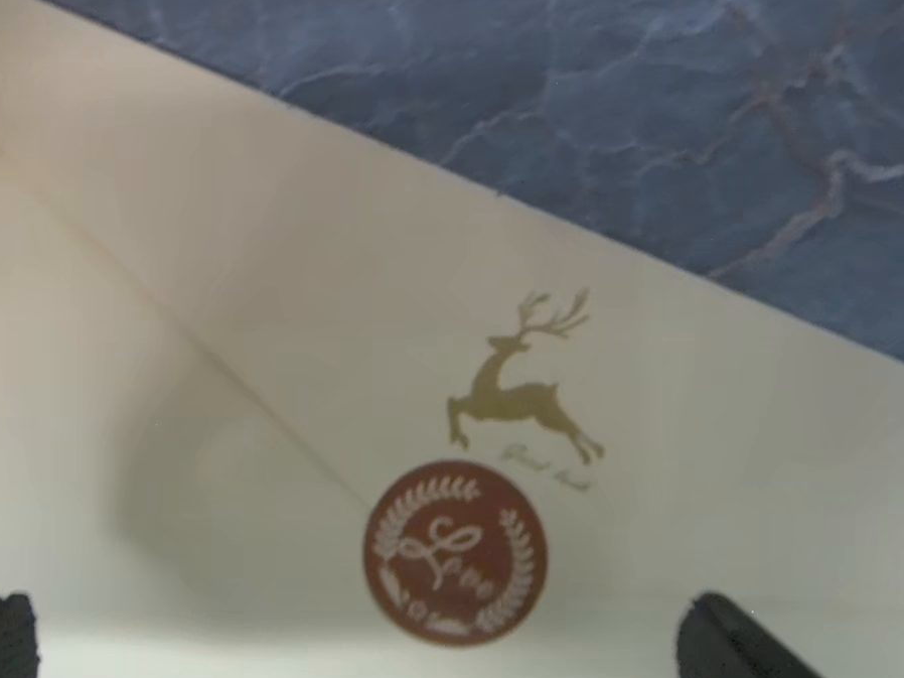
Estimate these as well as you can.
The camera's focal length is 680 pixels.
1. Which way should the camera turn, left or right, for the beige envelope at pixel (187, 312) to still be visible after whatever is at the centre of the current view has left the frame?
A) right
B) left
B)
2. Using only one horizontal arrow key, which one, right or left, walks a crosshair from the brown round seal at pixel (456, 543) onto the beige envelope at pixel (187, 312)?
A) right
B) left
B)
